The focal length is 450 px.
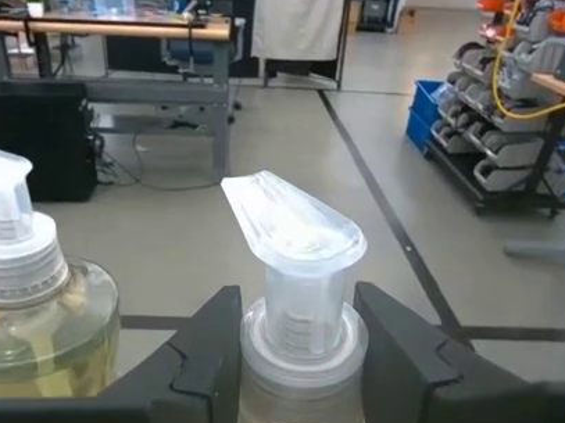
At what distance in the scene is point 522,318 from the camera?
1.82 meters

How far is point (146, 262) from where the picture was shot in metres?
1.88

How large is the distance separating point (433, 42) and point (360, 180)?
4.20 meters

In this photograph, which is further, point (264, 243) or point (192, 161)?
point (192, 161)

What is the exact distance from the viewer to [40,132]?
207.9 centimetres

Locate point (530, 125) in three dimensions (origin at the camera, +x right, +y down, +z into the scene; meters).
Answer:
(1.228, -0.425, 2.339)

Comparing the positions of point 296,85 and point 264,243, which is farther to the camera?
point 296,85

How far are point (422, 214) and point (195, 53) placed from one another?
4.988 ft

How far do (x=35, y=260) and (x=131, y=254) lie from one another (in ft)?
6.22

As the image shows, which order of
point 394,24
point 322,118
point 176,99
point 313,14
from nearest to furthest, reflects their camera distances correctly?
point 176,99, point 322,118, point 313,14, point 394,24

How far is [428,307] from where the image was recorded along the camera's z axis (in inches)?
72.01

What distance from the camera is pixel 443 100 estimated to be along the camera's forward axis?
10.151 feet

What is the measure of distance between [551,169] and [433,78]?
270.3 centimetres

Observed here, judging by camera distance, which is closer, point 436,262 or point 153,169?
point 436,262

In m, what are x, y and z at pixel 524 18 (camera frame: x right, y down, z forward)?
(1.175, -0.942, 2.316)

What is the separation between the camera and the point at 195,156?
2.93 m

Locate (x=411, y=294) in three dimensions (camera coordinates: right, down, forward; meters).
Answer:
(0.525, 0.343, 1.881)

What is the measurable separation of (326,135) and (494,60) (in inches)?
50.39

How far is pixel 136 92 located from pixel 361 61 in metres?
3.76

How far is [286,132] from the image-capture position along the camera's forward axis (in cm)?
349.7

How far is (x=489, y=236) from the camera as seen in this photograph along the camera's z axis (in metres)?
2.37

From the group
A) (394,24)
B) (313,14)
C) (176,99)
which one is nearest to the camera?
(176,99)

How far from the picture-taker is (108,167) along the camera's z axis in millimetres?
2554
